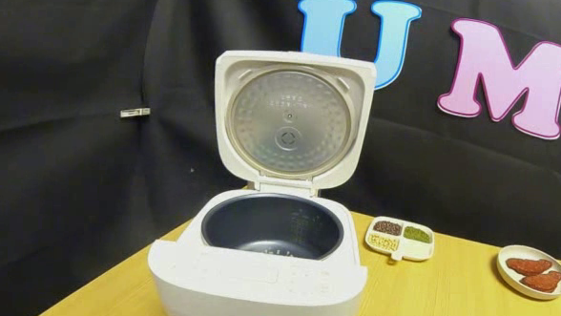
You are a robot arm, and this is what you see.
### Give the pixel coordinates of the rice cooker.
[259, 288]

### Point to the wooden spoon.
Can't see any wooden spoon

### Say the depth of the lid at [290, 120].
~46.9 cm

